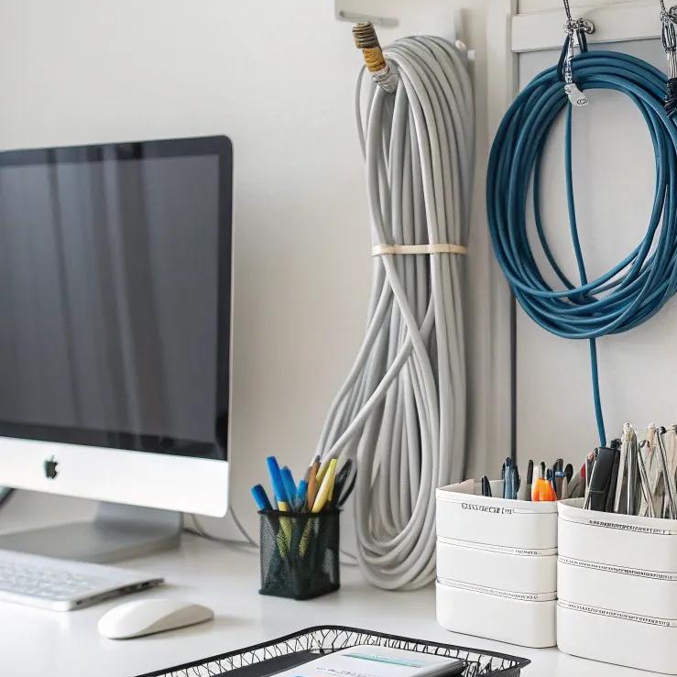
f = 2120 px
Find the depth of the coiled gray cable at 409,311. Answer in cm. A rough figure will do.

I'd say 220 cm.

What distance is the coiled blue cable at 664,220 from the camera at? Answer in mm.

Maybe 2086 mm.

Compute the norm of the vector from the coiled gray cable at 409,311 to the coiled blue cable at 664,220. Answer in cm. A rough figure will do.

Somewhere around 29 cm.

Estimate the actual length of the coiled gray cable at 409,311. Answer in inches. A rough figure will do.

23 in end to end.

